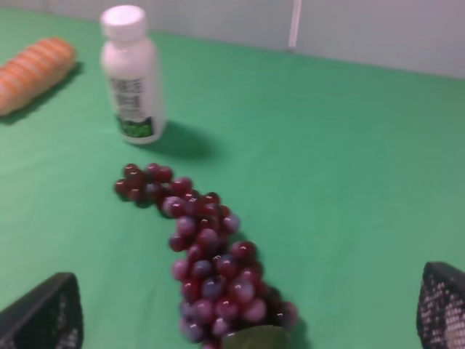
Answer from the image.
displacement to the bottle at (129, 57), fingertip origin, gripper axes
Give it in millimetres.
102 to the left / 18 up / 342 forward
would 190 mm of forward travel leave the gripper short of the green cloth at (336, 159)
Reply YES or NO.
YES
how much do we shift the wrist sideways to center the fingers on the green cloth at (336, 159)
Give it in millimetres.
121 to the right
